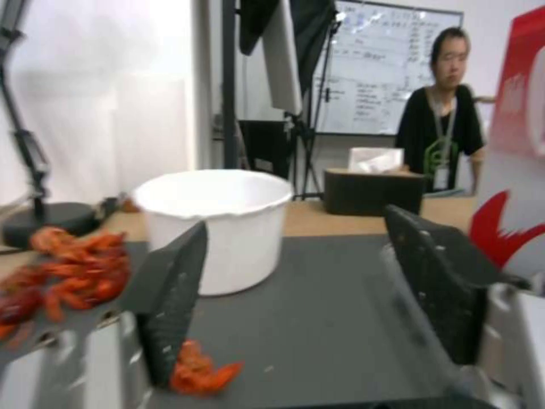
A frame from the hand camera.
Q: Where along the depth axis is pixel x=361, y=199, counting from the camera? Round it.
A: 64 cm
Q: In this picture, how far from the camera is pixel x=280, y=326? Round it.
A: 31 cm
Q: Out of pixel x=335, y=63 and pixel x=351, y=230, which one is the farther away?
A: pixel x=335, y=63
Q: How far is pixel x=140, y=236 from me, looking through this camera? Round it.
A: 52 cm
